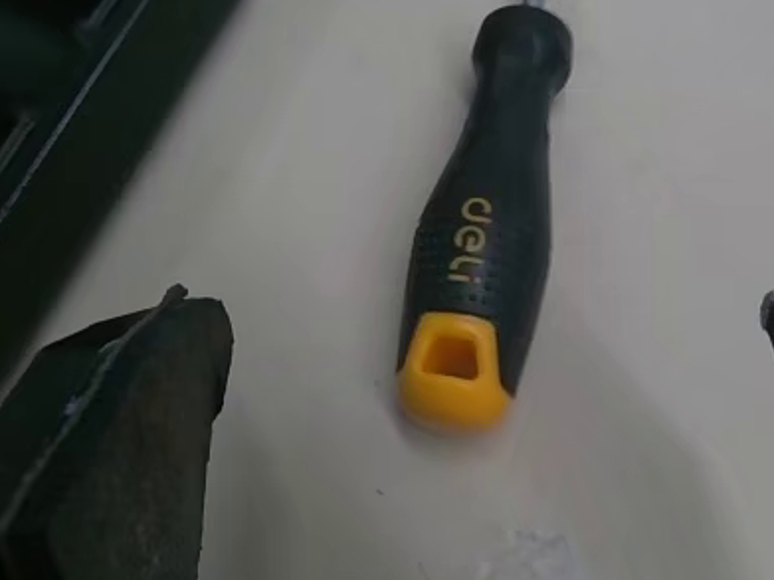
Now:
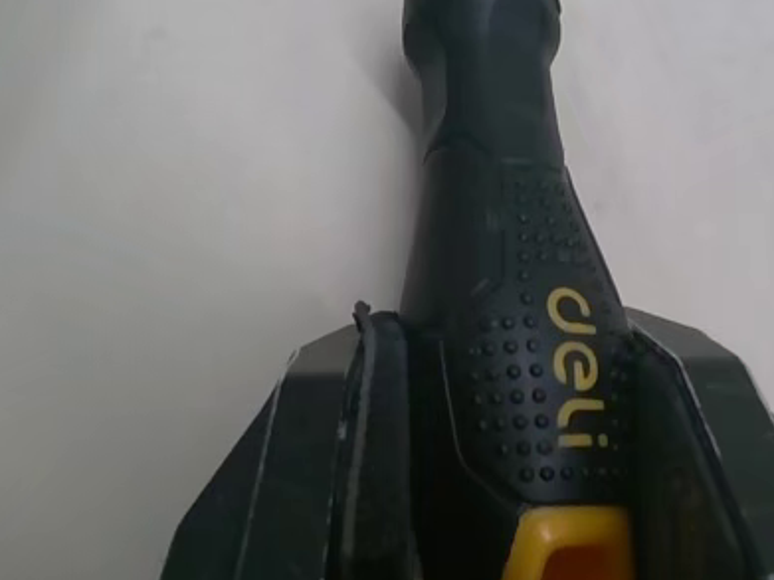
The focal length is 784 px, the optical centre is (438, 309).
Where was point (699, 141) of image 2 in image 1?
[713, 144]
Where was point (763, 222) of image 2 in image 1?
[755, 197]
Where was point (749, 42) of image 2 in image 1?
[754, 78]
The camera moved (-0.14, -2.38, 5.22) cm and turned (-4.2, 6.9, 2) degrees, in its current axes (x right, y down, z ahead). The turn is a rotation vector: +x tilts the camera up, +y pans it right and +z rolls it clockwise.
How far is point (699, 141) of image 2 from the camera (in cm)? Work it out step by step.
Match in image 1: (713, 144)
Lens distortion: small
Corrected for the turn = (713, 144) rotated by (4.2, -6.9, -2) degrees = (608, 82)
Disparity in x = 608 − 699 = -91 px
Pixels from centre = 608 − 438 = 170 px
Depth = (focal length × move right − pixels from centre × move ahead) / disparity = (784 × (-0.14) − 170 × 5.22) / (-91) = (-109.76 − 887.4) / (-91) = -997.16 / (-91) = 11.0 cm
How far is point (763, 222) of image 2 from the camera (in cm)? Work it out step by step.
Match in image 1: (755, 197)
Lens distortion: small
Corrected for the turn = (755, 197) rotated by (4.2, -6.9, -2) degrees = (648, 134)
Disparity in x = 648 − 763 = -115 px
Pixels from centre = 648 − 438 = 210 px
Depth = (focal length × move right − pixels from centre × move ahead) / disparity = (784 × (-0.14) − 210 × 5.22) / (-115) = (-109.76 − 1096.2) / (-115) = -1205.96 / (-115) = 10.5 cm
